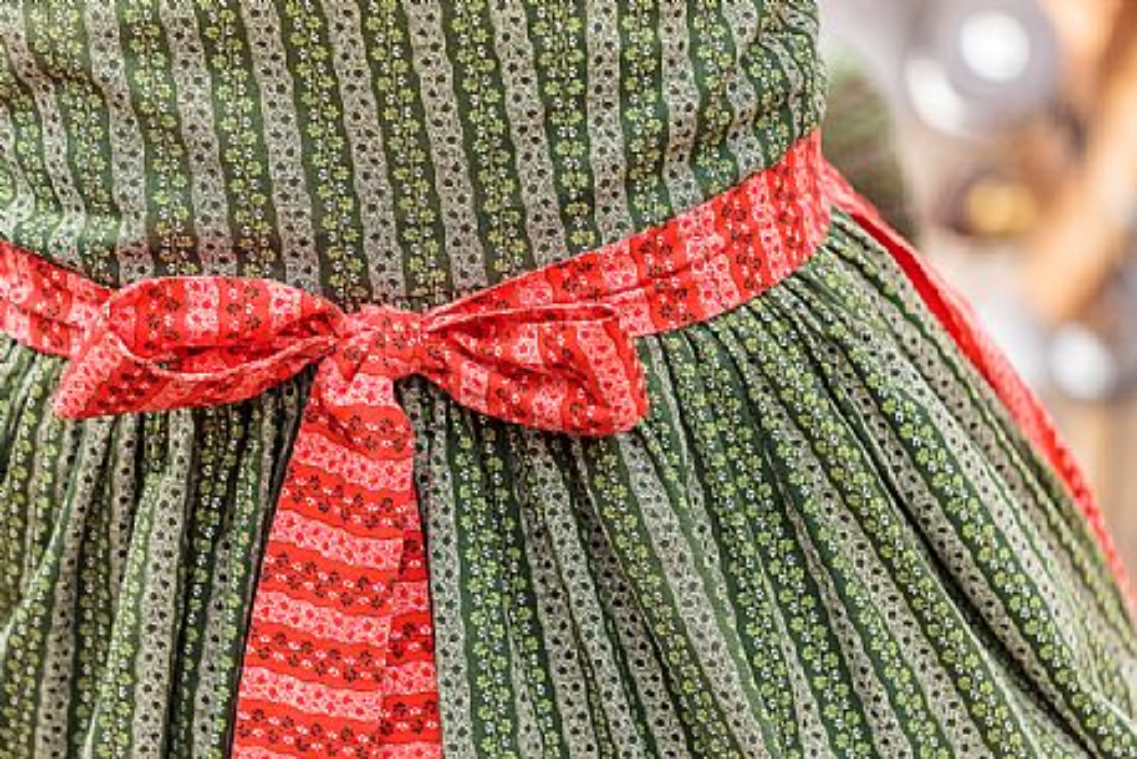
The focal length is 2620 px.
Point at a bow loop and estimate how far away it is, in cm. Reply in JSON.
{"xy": [195, 344], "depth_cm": 95.4}
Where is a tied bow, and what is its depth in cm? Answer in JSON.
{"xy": [349, 471], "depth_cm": 95.7}
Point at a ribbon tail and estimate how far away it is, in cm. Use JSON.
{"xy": [342, 596], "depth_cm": 95.7}
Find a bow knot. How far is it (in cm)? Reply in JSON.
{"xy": [386, 342], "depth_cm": 95.9}
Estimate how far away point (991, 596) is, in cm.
99.3
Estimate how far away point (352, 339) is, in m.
0.958
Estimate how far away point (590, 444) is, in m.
0.970
